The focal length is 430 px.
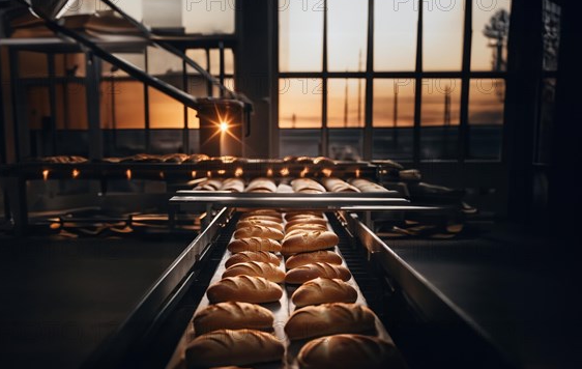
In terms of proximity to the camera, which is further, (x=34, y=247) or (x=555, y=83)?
(x=555, y=83)

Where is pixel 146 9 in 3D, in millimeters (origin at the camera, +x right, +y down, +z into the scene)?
(-2699, -3259, 8027)

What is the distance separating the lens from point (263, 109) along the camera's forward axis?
727cm

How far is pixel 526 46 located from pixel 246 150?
5068 mm

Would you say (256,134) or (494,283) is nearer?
(494,283)

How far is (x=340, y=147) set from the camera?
4394 cm

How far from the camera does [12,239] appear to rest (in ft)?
18.2

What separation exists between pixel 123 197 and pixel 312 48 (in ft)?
13.2

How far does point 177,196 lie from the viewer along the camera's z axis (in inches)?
86.2

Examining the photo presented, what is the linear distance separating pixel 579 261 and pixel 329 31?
508 cm

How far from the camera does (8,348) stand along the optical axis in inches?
107

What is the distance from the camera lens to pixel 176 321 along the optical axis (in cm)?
149

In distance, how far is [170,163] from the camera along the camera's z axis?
152 inches

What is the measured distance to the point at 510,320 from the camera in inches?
126

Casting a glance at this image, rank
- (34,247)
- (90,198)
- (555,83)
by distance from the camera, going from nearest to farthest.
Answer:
(34,247), (555,83), (90,198)

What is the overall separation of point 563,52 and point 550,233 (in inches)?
106

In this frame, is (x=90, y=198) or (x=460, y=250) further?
(x=90, y=198)

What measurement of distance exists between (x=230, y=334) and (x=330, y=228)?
1426mm

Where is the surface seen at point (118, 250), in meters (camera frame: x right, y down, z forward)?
(-2.05, 0.78, 5.11)

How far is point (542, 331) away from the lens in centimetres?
302

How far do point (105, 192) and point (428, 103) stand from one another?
5.42 m

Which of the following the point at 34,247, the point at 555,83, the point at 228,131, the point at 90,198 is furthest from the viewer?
the point at 90,198

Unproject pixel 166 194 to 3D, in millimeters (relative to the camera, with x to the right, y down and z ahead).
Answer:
(-1770, 140, 6097)
